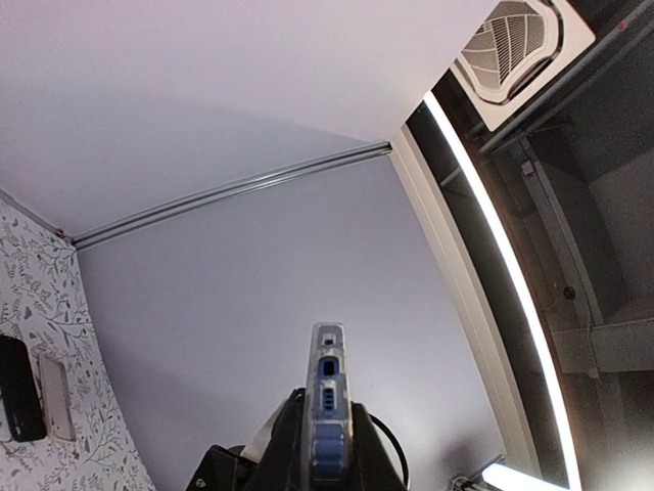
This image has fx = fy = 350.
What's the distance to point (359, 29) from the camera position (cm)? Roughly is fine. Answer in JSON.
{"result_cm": 49}

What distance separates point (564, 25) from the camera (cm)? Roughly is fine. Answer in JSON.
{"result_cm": 118}

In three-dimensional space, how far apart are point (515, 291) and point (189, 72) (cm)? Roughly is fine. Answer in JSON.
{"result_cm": 223}

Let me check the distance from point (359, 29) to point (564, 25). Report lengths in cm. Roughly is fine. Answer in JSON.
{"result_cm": 148}

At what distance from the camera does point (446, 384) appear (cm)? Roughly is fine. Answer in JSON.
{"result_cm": 89}

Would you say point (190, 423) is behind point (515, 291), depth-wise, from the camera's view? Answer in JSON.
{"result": false}

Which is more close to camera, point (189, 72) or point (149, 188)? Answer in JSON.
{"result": "point (189, 72)"}

